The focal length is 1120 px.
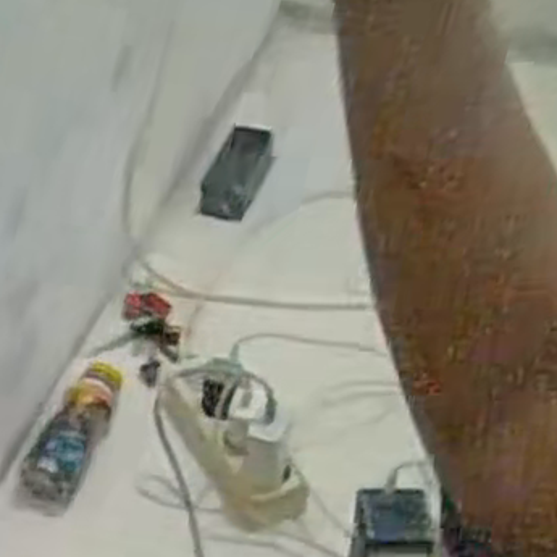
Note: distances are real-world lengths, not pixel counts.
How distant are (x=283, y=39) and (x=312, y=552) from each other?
663 mm

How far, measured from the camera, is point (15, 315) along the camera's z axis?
37.55 inches

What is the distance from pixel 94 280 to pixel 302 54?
0.39 m

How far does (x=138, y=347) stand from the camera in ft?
3.75

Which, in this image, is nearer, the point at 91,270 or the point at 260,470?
the point at 260,470

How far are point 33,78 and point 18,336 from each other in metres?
0.34

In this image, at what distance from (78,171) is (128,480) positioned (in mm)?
453

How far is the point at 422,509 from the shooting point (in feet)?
2.74

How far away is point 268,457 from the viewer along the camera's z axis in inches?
40.32

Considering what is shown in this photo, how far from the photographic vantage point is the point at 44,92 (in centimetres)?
120.8

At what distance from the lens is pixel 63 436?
1.00 metres

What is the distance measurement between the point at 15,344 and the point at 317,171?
1.862 ft

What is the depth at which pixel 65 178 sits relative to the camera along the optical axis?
133.6 centimetres

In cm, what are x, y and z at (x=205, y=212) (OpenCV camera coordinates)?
(-8.8, -8.0, 135.8)

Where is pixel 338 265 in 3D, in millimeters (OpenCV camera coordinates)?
(71, -16, 1383)

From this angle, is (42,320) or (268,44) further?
(268,44)

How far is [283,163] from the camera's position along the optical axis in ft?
4.61

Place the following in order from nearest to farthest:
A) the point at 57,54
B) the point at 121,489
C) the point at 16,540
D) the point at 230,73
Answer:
the point at 16,540 → the point at 121,489 → the point at 57,54 → the point at 230,73

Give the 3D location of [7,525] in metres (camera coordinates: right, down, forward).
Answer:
(-0.228, 0.208, 0.926)

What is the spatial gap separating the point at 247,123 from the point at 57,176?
0.25 metres

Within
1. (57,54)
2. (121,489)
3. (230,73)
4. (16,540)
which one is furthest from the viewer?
(230,73)

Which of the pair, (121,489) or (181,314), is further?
(181,314)

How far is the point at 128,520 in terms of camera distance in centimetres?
99.1
